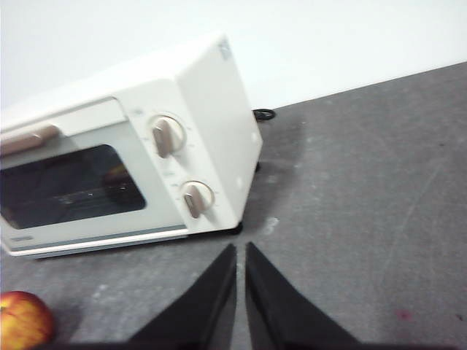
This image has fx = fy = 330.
how far till the fingertips are even with the apple
A. 0.140 m
B. 0.081 m
C. 0.242 m
A
The apple: how far above or below the gripper axis, as the wrist camera sees it?
A. 0.172 m down
B. 0.172 m up
A
If you want to line up with the beige handle at pixel (x=34, y=138), is it a left or a right move?
A. right
B. left
B
How far sideways must you move the gripper to be aligned with the apple?
A. 0.205 m to the left
B. 0.205 m to the right
A
How far forward until the jaws are level with the beige handle at pixel (x=34, y=138)?
A. 0.201 m
B. 0.044 m
C. 0.073 m
D. 0.121 m
A
